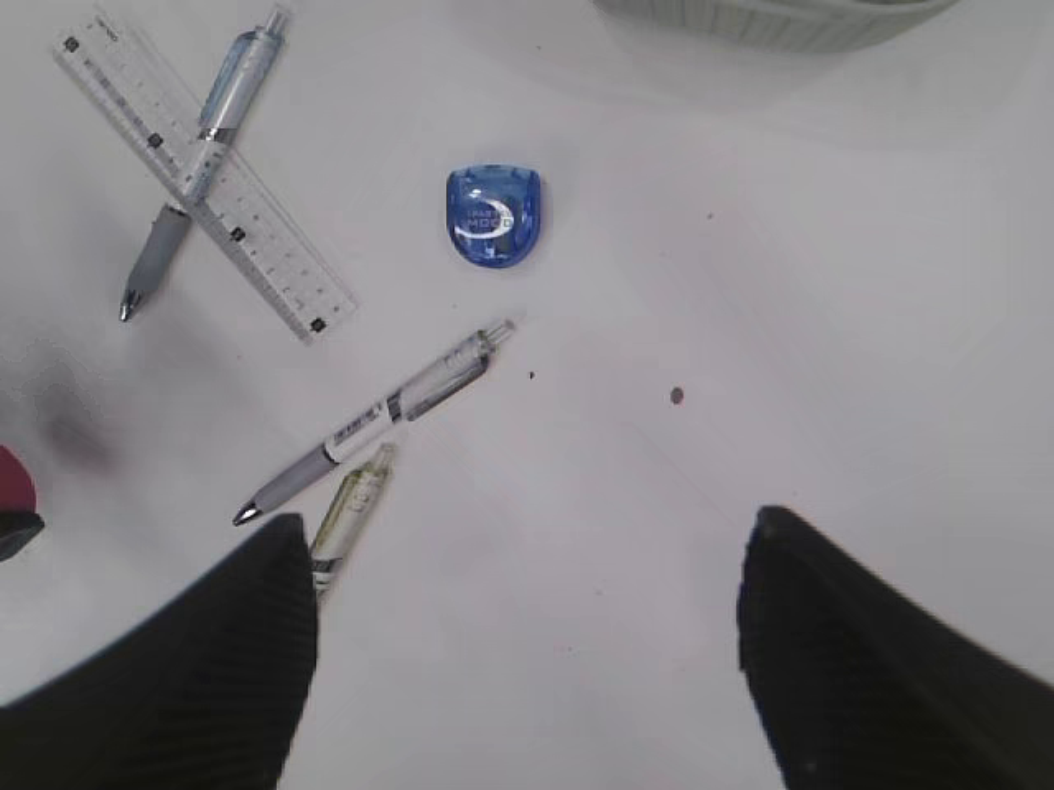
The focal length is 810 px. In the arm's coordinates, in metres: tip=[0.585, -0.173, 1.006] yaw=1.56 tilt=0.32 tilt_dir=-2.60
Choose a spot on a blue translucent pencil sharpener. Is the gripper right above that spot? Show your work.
Blue translucent pencil sharpener: pixel (491, 198)
Spot straight below the gripper: (601, 346)
Gap right in the image ≈ -0.044 m
Gap up in the image ≈ 0.060 m
Image right, in the arm's axes = (cos(yaw), sin(yaw)) = (cos(1.56), sin(1.56)) = (0.011, 1.000)
Image up, in the arm's axes = (-sin(yaw), cos(yaw)) = (-1.000, 0.011)
Move = gap right × image right + gap up × image up = -0.044 × (0.011, 1.000) + 0.060 × (-1.000, 0.011) = (-0.060, -0.043) m
Target = tip + move = (0.585, -0.173) + (-0.060, -0.043) = (0.525, -0.216) m
Length of the move = √((-0.060)² + (-0.043)²) = 0.074 m
Lined up (within 0.02 m)? 0.074 ≥ 0.02, so no
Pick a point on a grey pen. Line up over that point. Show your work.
Grey pen: pixel (466, 361)
Spot straight below the gripper: (601, 346)
Gap right in the image ≈ -0.055 m
Gap up in the image ≈ -0.006 m
Image right, in the arm's axes = (cos(yaw), sin(yaw)) = (cos(1.56), sin(1.56)) = (0.011, 1.000)
Image up, in the arm's axes = (-sin(yaw), cos(yaw)) = (-1.000, 0.011)
Move = gap right × image right + gap up × image up = -0.055 × (0.011, 1.000) + (-0.006) × (-1.000, 0.011) = (0.005, -0.055) m
Target = tip + move = (0.585, -0.173) + (0.005, -0.055) = (0.590, -0.228) m
Length of the move = √(0.005² + (-0.055)²) = 0.055 m
Lined up before the move (within 0.02 m)? 0.055 ≥ 0.02, so no
